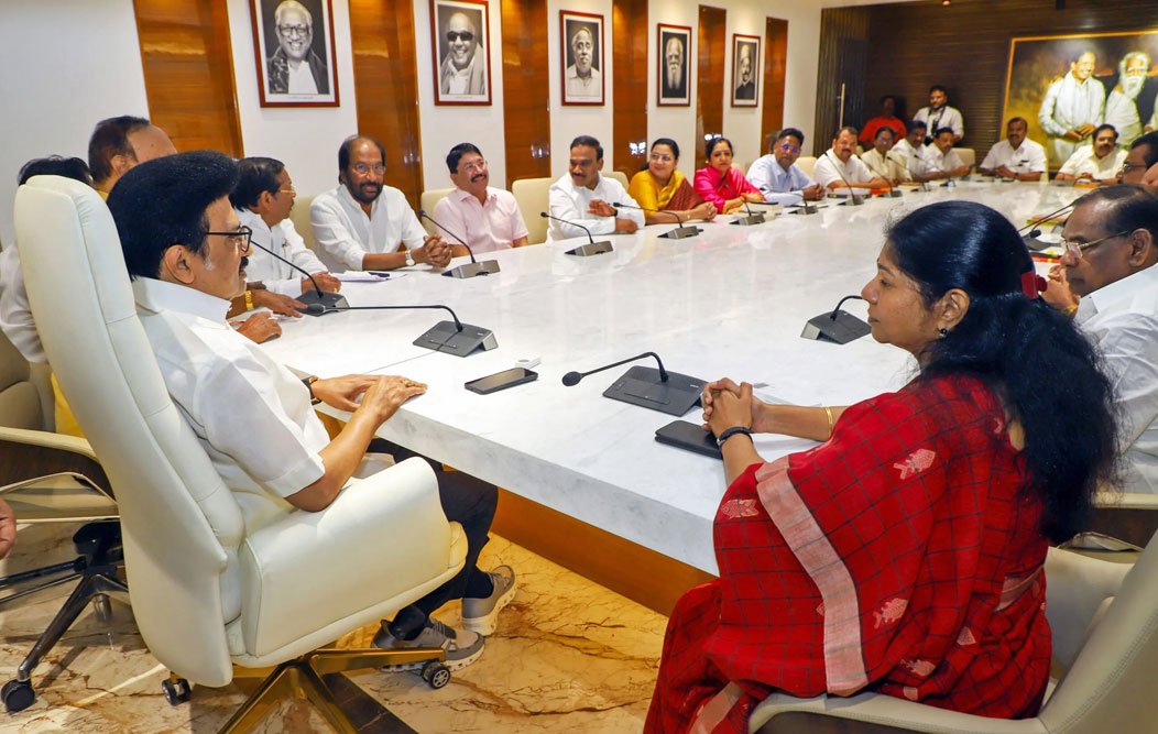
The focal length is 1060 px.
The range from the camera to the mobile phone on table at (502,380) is 2.30 meters.
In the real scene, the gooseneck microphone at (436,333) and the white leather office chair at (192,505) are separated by 1.00 meters, point to point.
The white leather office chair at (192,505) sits 1.71 meters from the camera.
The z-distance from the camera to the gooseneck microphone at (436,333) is 2.62 meters.
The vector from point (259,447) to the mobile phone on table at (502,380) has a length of 0.65 meters.
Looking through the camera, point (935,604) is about 1.53 meters away.
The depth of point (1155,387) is 2.18 meters.
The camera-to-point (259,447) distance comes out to 1.78 meters.
